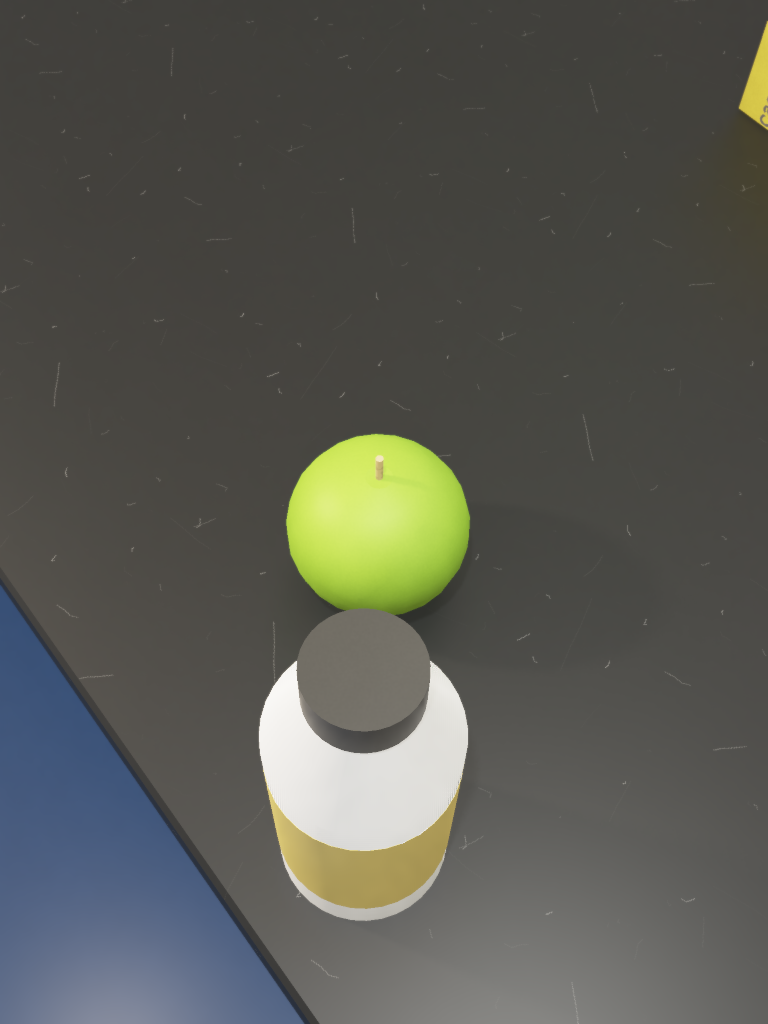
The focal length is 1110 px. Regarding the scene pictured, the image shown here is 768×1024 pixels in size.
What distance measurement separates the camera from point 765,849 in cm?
34.8

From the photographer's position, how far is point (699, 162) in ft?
1.729

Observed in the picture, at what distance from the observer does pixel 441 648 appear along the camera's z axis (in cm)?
38.5

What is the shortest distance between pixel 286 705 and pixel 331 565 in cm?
9.2

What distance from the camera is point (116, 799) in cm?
109.3

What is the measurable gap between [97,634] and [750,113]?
1.313ft

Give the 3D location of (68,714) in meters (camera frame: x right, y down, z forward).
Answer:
(-0.325, 0.209, 1.142)

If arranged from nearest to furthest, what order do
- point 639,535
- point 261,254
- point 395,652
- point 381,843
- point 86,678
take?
point 395,652 → point 381,843 → point 86,678 → point 639,535 → point 261,254

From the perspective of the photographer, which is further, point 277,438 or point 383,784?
point 277,438

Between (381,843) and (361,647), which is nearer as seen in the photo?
(361,647)

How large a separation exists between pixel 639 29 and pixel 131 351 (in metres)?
0.330

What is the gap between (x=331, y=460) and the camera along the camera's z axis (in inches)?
14.29

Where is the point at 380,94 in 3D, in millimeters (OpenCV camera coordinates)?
(-2, -208, 551)

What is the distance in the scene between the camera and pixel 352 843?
269 mm

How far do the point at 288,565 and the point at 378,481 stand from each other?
66 mm

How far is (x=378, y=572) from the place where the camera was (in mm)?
351

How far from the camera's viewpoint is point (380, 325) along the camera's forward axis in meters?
0.467

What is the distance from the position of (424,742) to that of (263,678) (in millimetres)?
129

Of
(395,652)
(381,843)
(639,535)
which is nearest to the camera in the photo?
(395,652)

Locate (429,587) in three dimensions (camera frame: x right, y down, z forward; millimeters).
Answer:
(15, 25, 361)

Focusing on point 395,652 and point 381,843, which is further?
point 381,843

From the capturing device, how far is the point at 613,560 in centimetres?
40.5

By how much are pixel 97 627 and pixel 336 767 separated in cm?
16.0
